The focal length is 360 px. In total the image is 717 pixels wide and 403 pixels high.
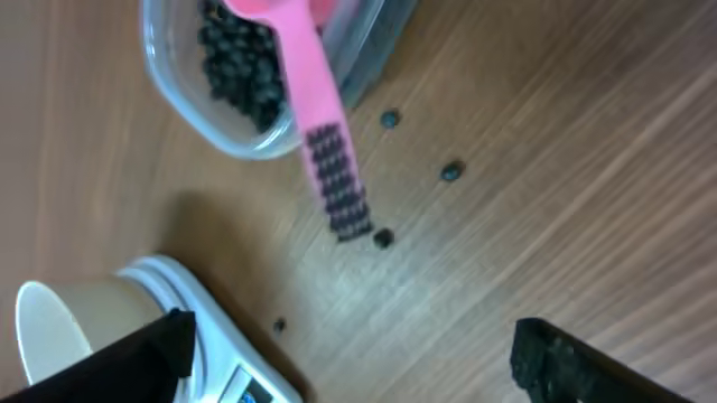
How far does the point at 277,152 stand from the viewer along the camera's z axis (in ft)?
0.523

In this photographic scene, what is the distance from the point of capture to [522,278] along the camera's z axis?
182mm

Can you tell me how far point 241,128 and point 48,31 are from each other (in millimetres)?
379

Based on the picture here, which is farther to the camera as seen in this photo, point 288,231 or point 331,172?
point 288,231

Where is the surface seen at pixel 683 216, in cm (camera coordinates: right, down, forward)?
(13.3, 0.6, 14.5)

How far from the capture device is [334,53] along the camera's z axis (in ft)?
0.438

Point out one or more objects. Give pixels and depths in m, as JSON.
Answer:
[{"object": "pink scoop", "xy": [308, 77], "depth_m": 0.126}, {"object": "tub", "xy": [242, 128], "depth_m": 0.179}, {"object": "scale", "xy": [207, 325], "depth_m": 0.297}]

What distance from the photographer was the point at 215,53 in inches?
7.68

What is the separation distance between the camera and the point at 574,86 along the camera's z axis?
0.512 ft

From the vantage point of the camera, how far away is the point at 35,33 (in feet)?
1.333

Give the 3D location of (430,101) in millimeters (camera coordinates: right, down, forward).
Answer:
(40, -52, 190)

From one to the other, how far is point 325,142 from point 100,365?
85 millimetres

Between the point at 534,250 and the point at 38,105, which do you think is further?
the point at 38,105

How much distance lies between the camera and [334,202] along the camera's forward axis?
127 mm

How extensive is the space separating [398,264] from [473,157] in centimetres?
7.8

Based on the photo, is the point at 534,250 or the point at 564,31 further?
the point at 534,250

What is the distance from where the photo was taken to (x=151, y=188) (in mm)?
345

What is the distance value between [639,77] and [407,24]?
0.106 m
